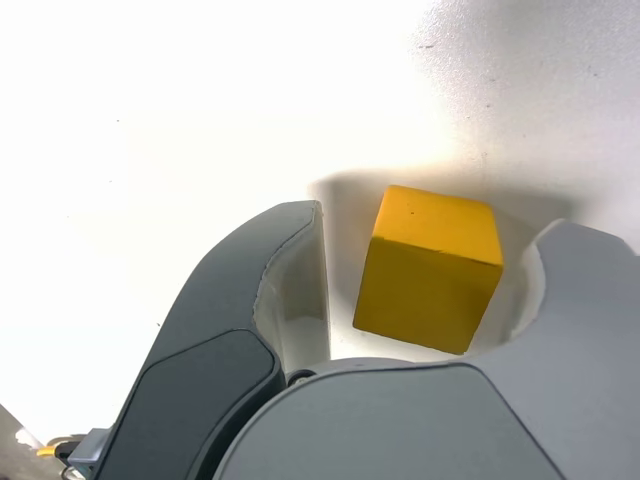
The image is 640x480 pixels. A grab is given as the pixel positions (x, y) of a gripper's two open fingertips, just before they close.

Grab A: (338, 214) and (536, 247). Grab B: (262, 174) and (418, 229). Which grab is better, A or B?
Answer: A

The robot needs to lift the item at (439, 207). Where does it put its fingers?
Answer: [[346, 232], [507, 270]]

